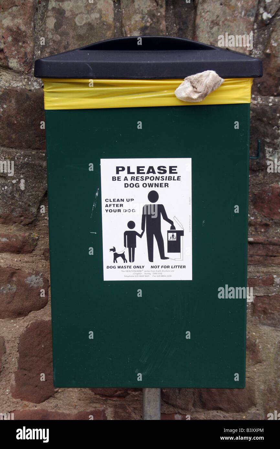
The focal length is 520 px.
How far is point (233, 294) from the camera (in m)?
0.91
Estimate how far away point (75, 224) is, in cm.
90.4
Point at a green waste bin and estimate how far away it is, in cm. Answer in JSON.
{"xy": [148, 214], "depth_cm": 89.5}
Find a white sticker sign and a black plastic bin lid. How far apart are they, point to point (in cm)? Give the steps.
White sticker sign: at (147, 218), depth ≈ 89.6 cm
Black plastic bin lid: at (147, 61), depth ≈ 86.4 cm
Gap across the image ≈ 25.9 cm
Depth gap = 89.6 - 86.4 = 3.2 cm
Straight-line distance = √(gap across the image² + depth gap²) = √(25.9² + 3.2²) = 26.1 cm
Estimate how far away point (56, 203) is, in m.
0.90
